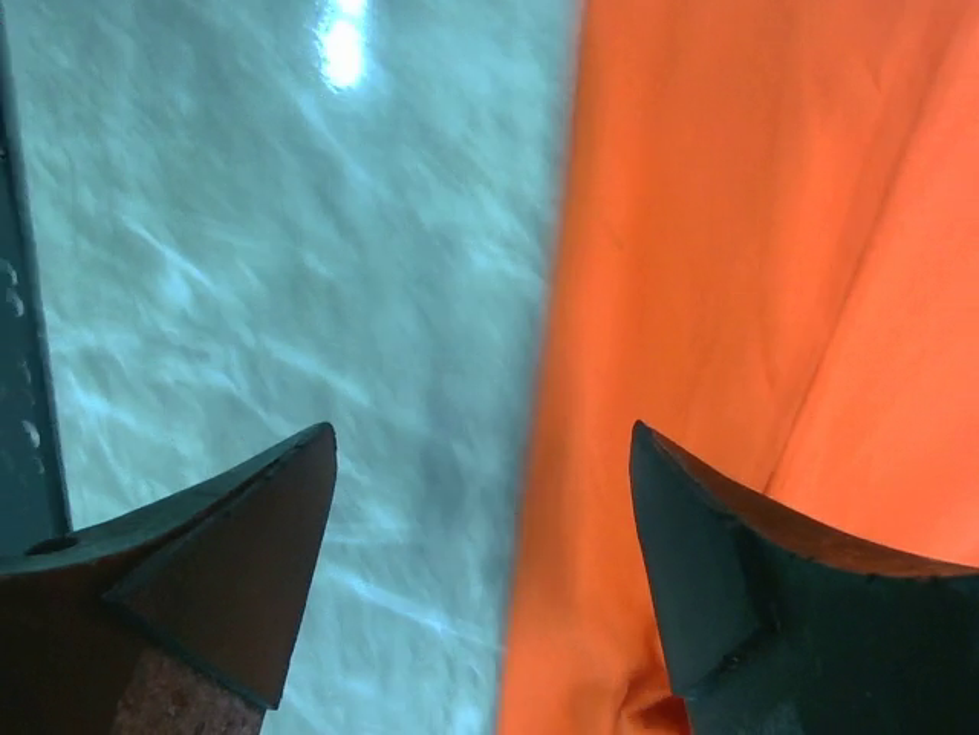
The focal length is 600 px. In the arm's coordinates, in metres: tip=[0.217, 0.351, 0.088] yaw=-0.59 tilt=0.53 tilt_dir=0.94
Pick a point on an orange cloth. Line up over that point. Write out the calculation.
Orange cloth: at (767, 297)
Going straight down, the gripper lands at: (483, 346)
Error right in the picture ≈ 0.098 m
Error up in the picture ≈ 0.019 m
Picture right, in the arm's axes = (cos(yaw), sin(yaw)) = (cos(-0.59), sin(-0.59)) = (0.831, -0.556)
Picture up, in the arm's axes = (-sin(yaw), cos(yaw)) = (0.556, 0.831)
Move = error right × picture right + error up × picture up = 0.098 × (0.831, -0.556) + 0.019 × (0.556, 0.831) = (0.092, -0.039) m
Target = tip + move = (0.217, 0.351) + (0.092, -0.039) = (0.309, 0.312) m
Length of the move = √(0.092² + (-0.039)²) = 0.100 m
Lined up before the move (within 0.02 m)? 0.100 ≥ 0.02, so no
